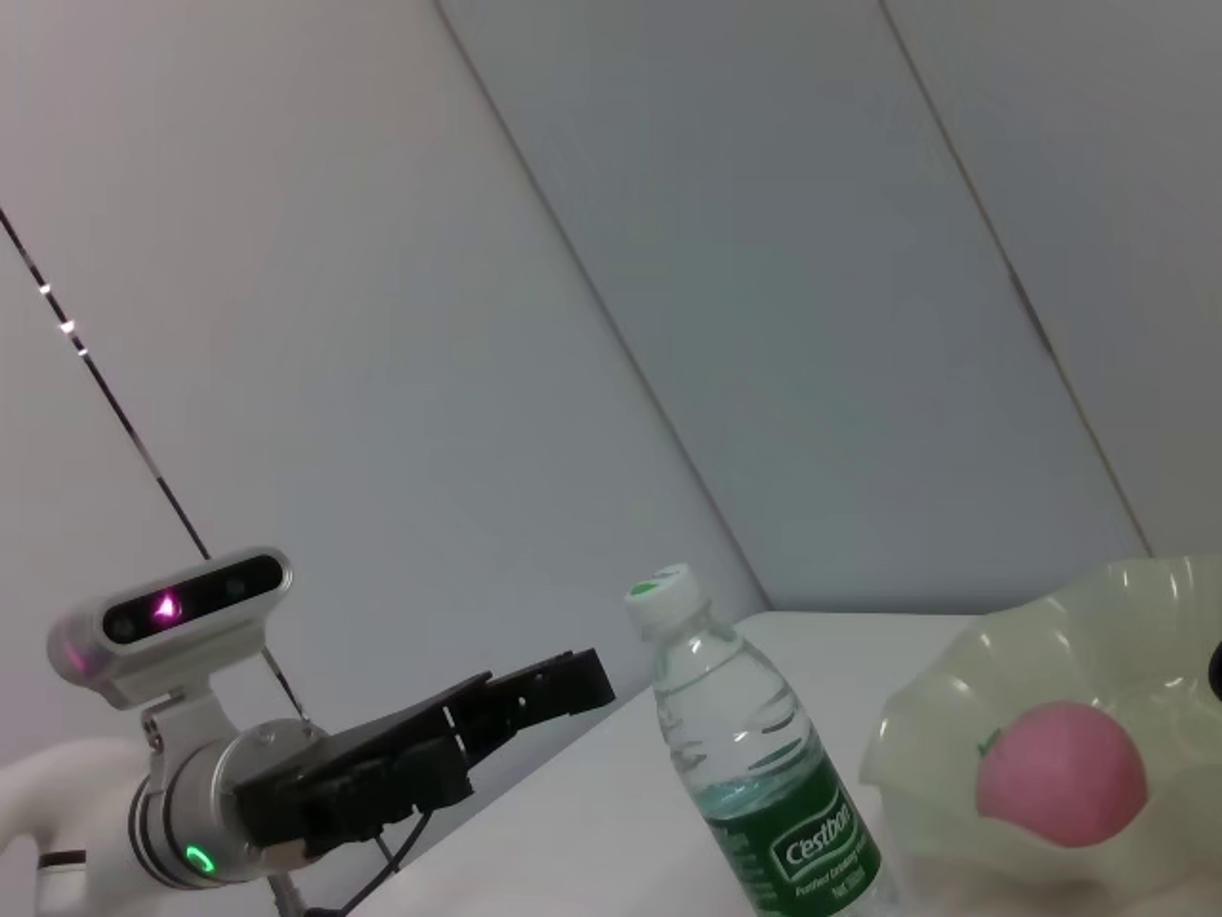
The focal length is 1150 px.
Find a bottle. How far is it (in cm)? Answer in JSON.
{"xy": [755, 780], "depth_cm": 46.4}
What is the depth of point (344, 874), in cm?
86.2
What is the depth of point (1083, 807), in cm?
43.7
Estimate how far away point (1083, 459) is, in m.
0.63
